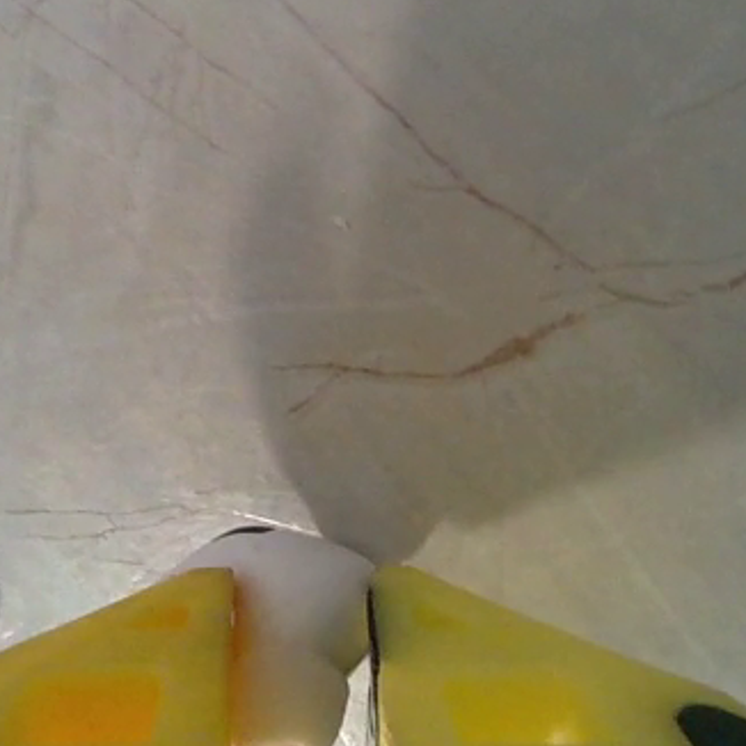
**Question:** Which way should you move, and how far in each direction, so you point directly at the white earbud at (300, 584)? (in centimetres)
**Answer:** 0.0 cm left, 0.2 cm up

